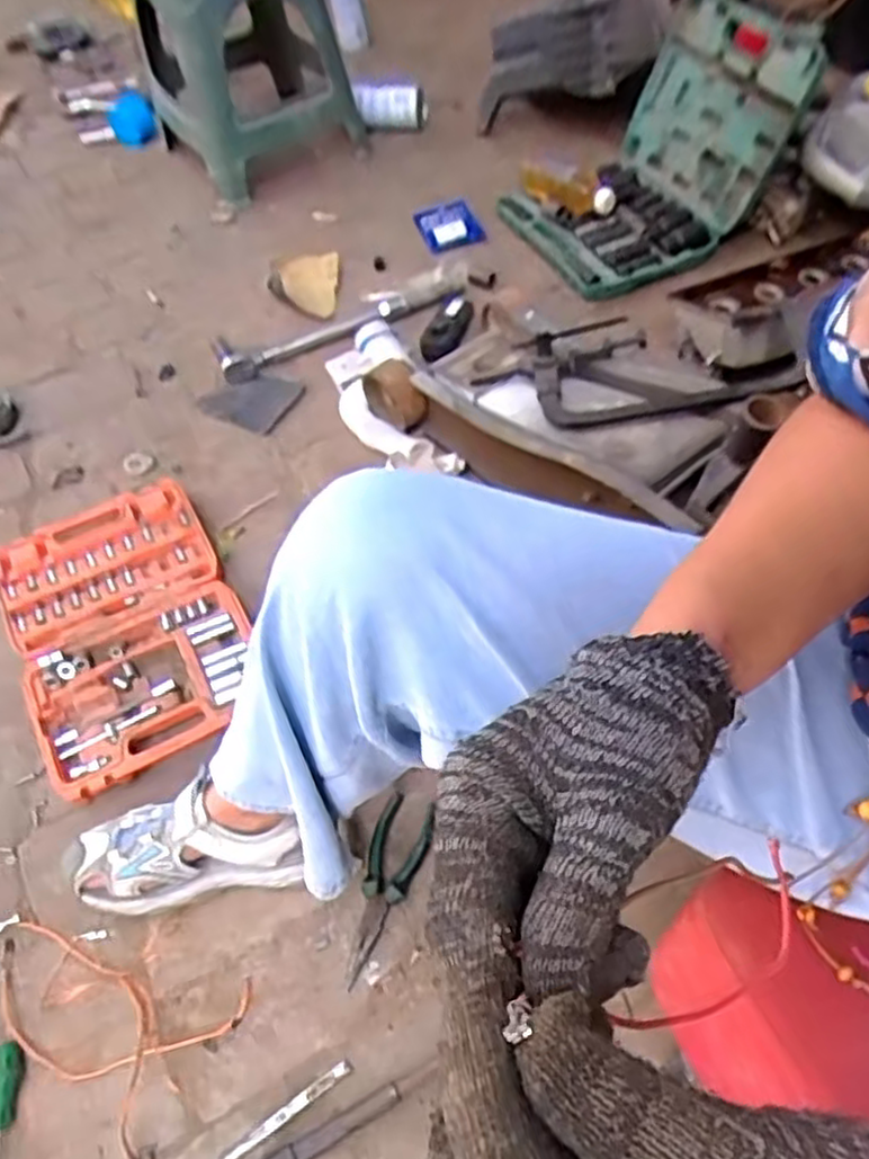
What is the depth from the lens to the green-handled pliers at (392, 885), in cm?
76.3
